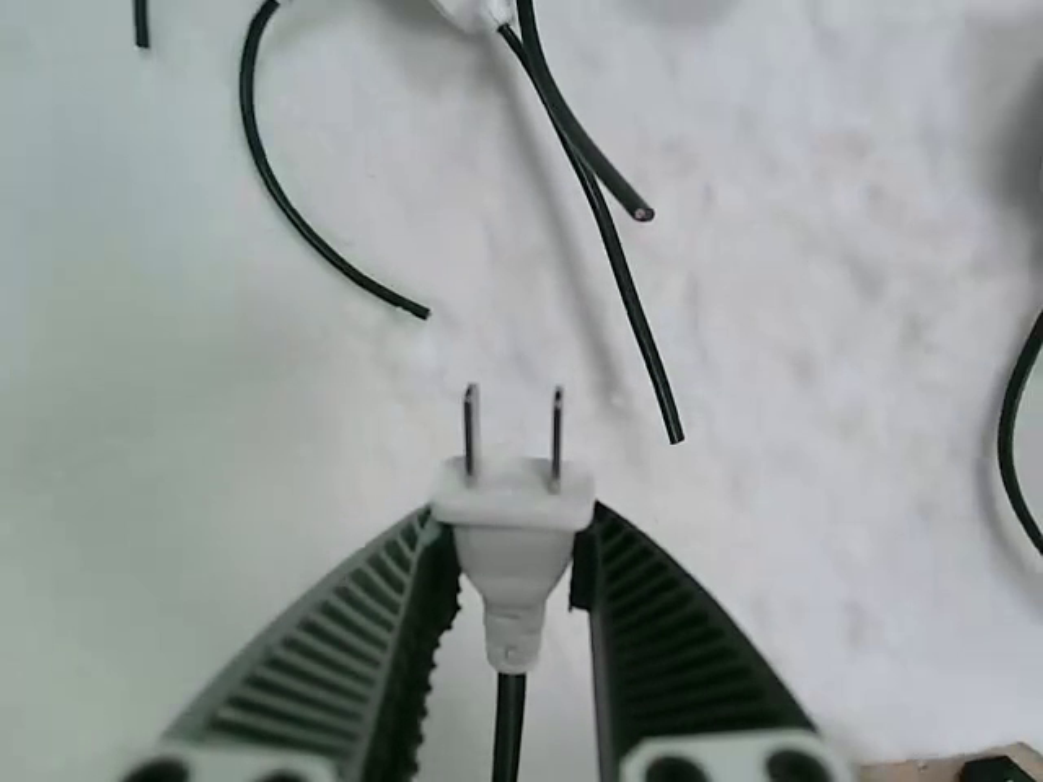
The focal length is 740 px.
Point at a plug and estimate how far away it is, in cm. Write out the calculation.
Position in the image: (509, 494)
Opposite edges: (432, 511), (570, 555)
Size in the image = √((570 − 432)² + (555 − 511)²) = 145 px
Real size ≈ 2.4 cm
Distance from the camera = focal length × real size ÷ size in the image = 740 × 2.4 ÷ 145 = 12.2 cm
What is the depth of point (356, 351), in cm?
24.8
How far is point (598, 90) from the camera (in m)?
0.22
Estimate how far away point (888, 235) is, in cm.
22.3
